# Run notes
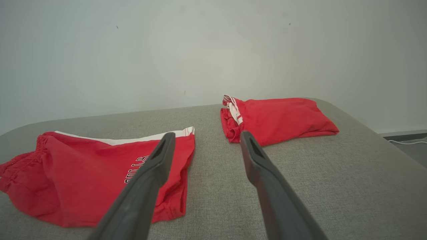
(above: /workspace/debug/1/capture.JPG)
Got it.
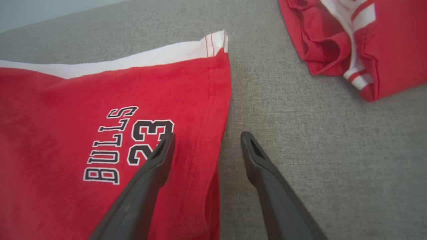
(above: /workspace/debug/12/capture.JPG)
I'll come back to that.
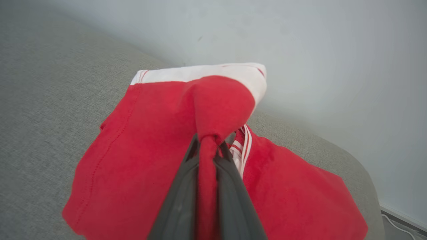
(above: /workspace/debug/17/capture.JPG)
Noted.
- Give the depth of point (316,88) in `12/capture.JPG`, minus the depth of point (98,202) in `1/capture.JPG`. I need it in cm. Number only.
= -7.6
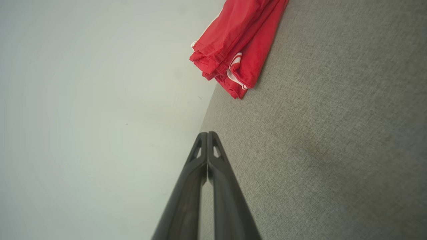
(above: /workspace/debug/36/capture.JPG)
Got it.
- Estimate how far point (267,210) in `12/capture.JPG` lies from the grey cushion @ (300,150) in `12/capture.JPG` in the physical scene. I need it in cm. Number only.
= 4.9
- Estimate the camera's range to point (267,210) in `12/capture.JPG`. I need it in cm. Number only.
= 6.8
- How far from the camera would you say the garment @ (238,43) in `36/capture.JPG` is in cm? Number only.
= 22.4
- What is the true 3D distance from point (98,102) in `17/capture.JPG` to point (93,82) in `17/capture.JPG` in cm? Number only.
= 2.4
